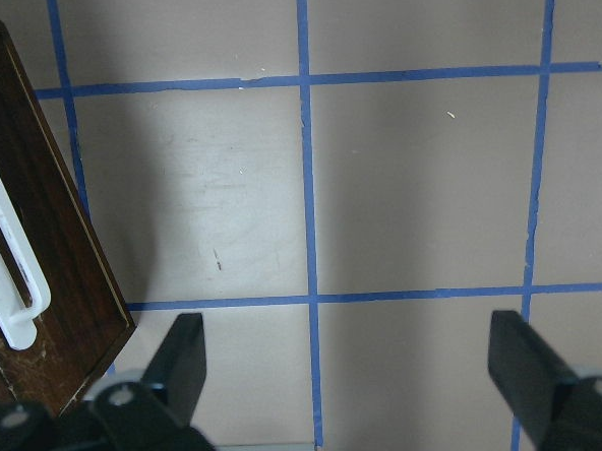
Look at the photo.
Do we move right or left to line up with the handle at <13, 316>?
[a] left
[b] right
[a]
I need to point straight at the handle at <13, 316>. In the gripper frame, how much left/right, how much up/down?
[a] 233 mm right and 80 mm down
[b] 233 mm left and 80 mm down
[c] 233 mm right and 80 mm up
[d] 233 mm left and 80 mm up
[b]
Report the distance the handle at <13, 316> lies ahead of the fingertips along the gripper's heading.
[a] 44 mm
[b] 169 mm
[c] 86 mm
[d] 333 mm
[b]
